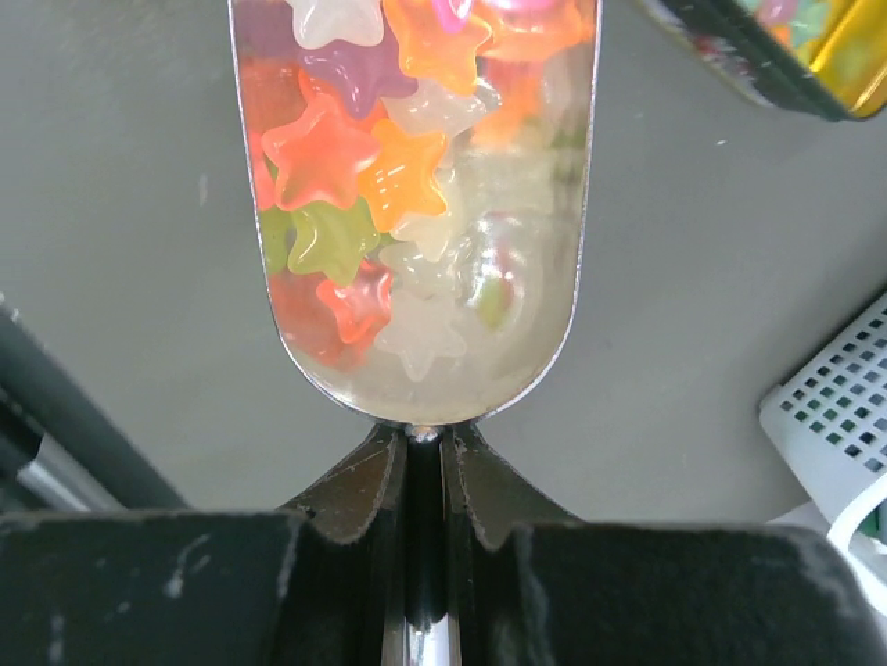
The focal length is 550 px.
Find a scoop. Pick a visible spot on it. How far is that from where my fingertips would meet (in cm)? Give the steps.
Where the fingertips would meet: pixel (429, 411), depth: about 14.9 cm
Scoop: pixel (420, 142), depth: about 9.5 cm
Ahead = object depth - fingertip depth = 9.5 - 14.9 = -5.4 cm
Right of the fingertips: about 0.0 cm
Down from the fingertips: about -5.4 cm
Distance = sqrt(ahead^2 + right^2 + down^2) = sqrt((-5.4)^2 + 0.0^2 + (-5.4)^2) = 7.6 cm
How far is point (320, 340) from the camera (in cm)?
10.2
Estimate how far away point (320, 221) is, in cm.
9.7
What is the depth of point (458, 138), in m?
0.095
